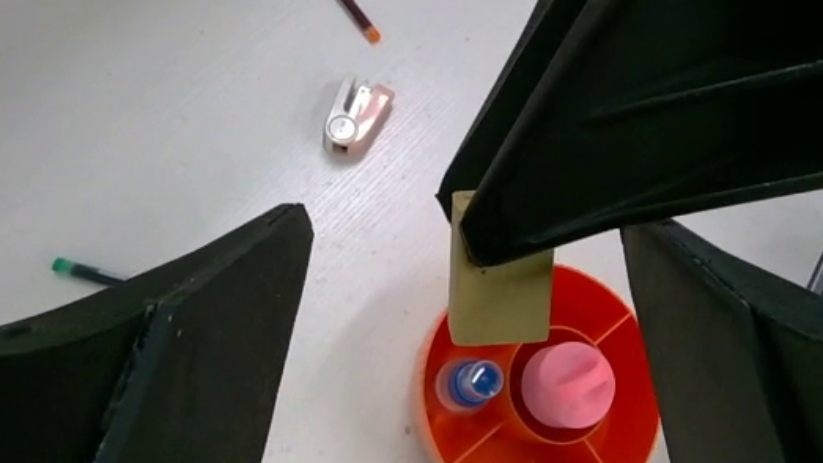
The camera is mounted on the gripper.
If the photo is rotated 90 degrees clockwise, which ends up farther right: the dark pen at (82, 271) or the pinkish eraser at (568, 386)? Return JSON. Answer: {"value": "the dark pen"}
Measuring distance in pixels from the image's bottom edge, which of the dark pen at (82, 271) or the pinkish eraser at (568, 386) is farther? Return JSON. Answer: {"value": "the dark pen"}
Which direction in the picture, right or left, would the pinkish eraser at (568, 386) travel if it were pushed directly away from the gripper? Return JSON. Answer: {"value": "right"}
Nudging the pinkish eraser at (568, 386) so it sits nearer the image's vertical centre line means moving it which way, left or right? Return JSON. Answer: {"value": "left"}
